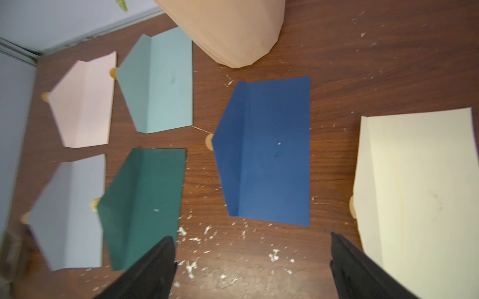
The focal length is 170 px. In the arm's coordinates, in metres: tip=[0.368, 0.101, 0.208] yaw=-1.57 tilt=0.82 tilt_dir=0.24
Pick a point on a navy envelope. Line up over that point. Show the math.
Navy envelope: pixel (262, 133)
Going straight down, the gripper lands at: (272, 222)
Gap right in the image ≈ -0.012 m
Gap up in the image ≈ 0.141 m
Image right, in the arm's axes = (cos(yaw), sin(yaw)) = (cos(-1.57), sin(-1.57)) = (0.001, -1.000)
Image up, in the arm's axes = (-sin(yaw), cos(yaw)) = (1.000, 0.001)
Move = gap right * image right + gap up * image up = -0.012 * (0.001, -1.000) + 0.141 * (1.000, 0.001) = (0.141, 0.012) m
New position = tip + move = (0.368, 0.101) + (0.141, 0.012) = (0.509, 0.113) m
Length of the move = sqrt(0.141^2 + 0.012^2) = 0.142 m
Lined up before the move (within 0.02 m)? 0.142 >= 0.02, so no
